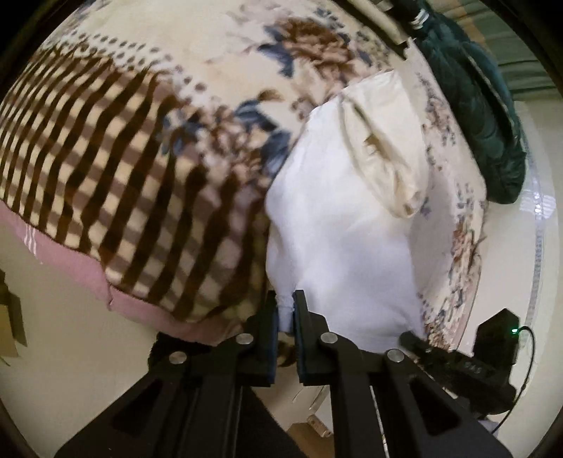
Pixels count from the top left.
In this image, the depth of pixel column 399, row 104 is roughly 0.236 metres.
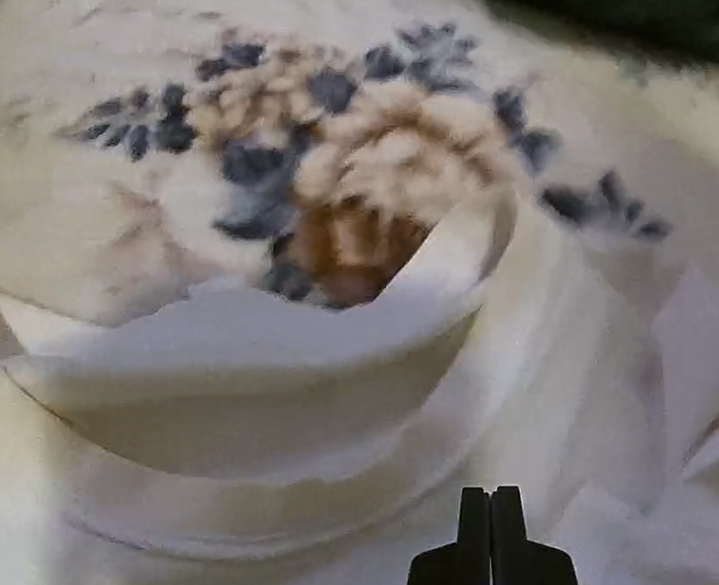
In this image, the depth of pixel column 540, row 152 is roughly 0.247 metres.
